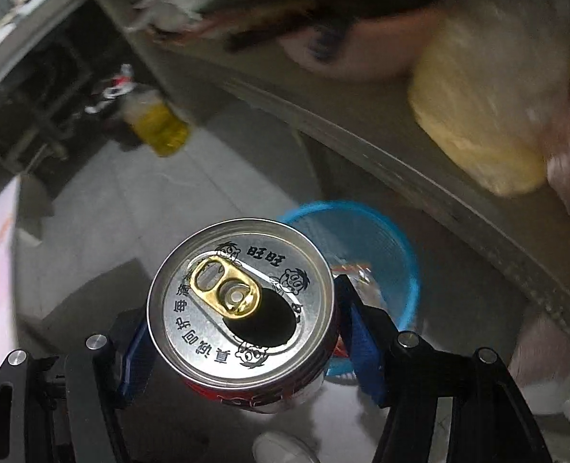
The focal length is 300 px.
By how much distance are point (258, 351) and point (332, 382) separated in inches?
20.37

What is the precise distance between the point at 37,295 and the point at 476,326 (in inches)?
59.91

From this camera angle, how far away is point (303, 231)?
1.574 feet

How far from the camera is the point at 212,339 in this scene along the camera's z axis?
0.258ft

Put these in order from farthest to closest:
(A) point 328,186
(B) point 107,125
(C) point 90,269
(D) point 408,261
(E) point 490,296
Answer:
(B) point 107,125
(C) point 90,269
(A) point 328,186
(E) point 490,296
(D) point 408,261

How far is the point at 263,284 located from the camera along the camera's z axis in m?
0.09

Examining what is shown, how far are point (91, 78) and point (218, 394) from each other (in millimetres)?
1520

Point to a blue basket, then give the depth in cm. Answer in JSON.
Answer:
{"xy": [402, 258], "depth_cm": 37.7}

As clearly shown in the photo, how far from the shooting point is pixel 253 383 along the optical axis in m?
0.07

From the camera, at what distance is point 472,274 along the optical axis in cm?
50.6

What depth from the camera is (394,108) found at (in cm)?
28.6

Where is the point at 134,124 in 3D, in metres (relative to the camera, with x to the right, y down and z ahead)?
(-0.533, -0.381, 0.908)

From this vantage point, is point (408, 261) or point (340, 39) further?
point (408, 261)

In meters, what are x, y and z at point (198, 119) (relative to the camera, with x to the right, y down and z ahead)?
(-0.320, -0.419, 1.012)

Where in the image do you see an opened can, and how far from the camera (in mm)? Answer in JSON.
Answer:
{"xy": [242, 301], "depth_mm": 85}

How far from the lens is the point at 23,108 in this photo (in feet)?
2.93

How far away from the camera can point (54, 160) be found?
4.134 ft

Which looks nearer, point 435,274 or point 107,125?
point 435,274

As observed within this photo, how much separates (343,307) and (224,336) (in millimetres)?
39
